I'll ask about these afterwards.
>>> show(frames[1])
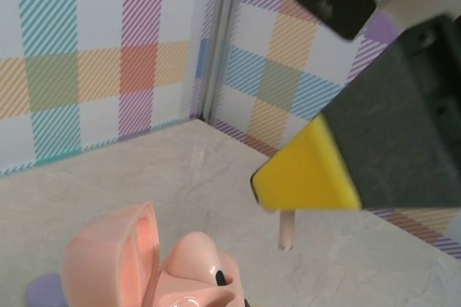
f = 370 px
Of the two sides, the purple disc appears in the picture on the left.
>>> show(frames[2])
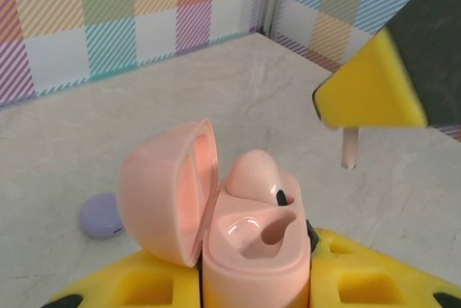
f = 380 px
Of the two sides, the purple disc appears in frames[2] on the left.
